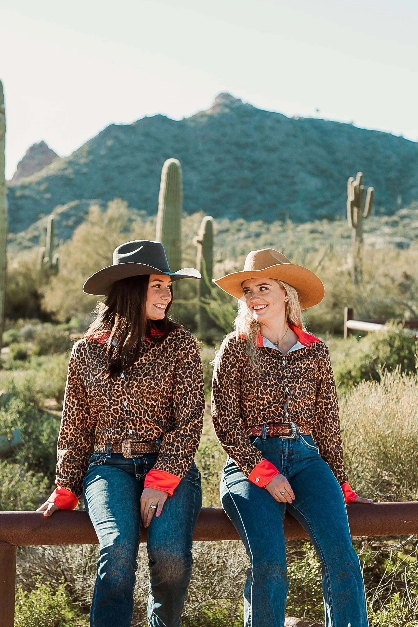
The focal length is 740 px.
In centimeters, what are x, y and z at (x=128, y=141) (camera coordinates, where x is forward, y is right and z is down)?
(6494, -704, -1500)

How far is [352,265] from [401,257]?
307cm

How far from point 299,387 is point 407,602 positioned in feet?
4.92

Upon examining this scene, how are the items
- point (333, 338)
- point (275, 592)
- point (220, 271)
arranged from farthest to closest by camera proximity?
point (220, 271) → point (333, 338) → point (275, 592)

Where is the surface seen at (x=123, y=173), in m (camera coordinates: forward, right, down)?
(60.25, -6.93, -11.35)

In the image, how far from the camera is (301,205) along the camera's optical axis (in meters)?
57.9

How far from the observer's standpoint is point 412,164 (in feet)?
215

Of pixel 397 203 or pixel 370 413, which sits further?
pixel 397 203

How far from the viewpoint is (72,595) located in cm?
449

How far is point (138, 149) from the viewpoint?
63872 mm

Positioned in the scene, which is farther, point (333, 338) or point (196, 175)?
point (196, 175)

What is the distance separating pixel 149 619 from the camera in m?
2.61

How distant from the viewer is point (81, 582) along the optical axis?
14.4ft

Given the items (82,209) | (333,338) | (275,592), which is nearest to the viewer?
(275,592)

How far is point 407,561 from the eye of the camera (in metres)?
3.90

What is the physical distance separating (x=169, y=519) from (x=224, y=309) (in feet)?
27.5

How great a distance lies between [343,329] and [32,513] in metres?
12.8

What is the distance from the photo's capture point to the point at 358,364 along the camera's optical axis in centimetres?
826

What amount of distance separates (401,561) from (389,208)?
180 feet

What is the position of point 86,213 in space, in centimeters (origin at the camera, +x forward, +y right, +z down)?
(5199, -857, -703)

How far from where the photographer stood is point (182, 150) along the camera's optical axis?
6514 cm

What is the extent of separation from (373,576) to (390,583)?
312mm

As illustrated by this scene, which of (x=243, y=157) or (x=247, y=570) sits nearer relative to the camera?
(x=247, y=570)
